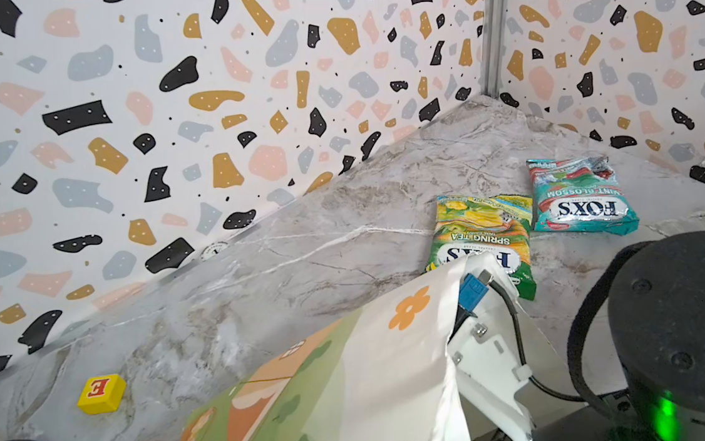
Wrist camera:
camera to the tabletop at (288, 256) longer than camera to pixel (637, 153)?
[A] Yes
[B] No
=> B
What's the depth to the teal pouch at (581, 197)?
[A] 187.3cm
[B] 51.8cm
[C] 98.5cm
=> B
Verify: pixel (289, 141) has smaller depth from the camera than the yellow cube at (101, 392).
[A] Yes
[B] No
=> B
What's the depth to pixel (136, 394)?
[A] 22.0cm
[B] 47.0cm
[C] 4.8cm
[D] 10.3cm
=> B
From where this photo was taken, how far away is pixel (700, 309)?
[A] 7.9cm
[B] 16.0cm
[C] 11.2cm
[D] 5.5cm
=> C
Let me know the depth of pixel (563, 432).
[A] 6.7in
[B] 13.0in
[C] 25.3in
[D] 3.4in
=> A
